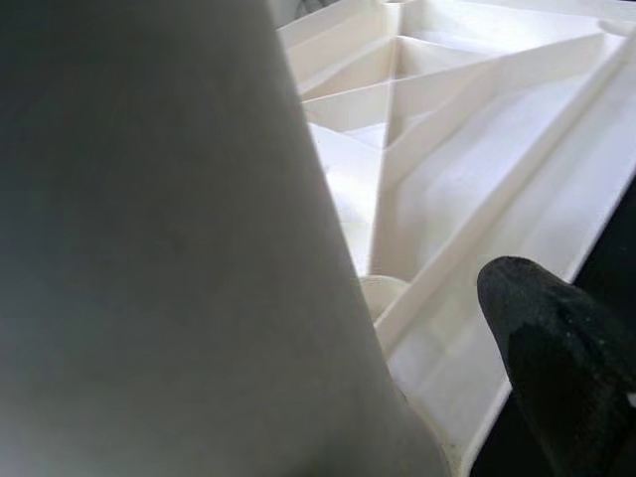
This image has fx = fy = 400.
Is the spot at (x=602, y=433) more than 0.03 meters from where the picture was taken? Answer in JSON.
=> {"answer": true}
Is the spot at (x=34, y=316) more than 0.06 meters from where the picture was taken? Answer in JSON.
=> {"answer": true}
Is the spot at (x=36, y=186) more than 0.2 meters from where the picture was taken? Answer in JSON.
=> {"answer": false}
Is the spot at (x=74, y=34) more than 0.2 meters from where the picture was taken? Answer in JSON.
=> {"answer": false}
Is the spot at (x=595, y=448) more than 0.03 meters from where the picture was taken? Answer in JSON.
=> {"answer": true}
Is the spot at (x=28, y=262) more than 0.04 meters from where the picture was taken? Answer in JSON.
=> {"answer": true}
